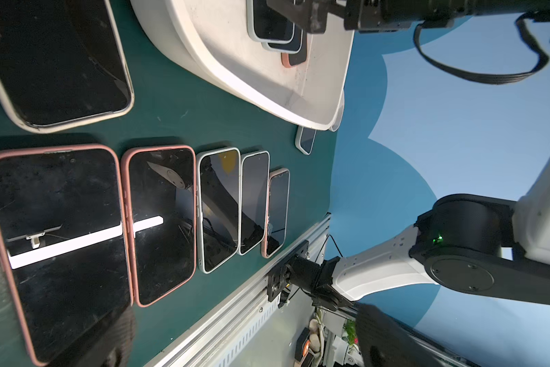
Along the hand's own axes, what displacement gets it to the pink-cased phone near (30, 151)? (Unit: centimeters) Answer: It's 13.1 centimeters left, 3.9 centimeters up and 7.0 centimeters forward in the gripper's frame.
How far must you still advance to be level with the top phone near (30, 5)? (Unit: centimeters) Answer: That'd be 9.4 centimeters.
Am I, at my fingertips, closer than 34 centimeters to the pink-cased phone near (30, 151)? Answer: Yes.
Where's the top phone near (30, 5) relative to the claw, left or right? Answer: Confirmed: left.
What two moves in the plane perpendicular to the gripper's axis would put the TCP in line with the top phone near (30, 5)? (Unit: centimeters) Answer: The sideways and vertical offset from the gripper's axis to the top phone near (30, 5) is 12.1 centimeters left and 11.1 centimeters up.
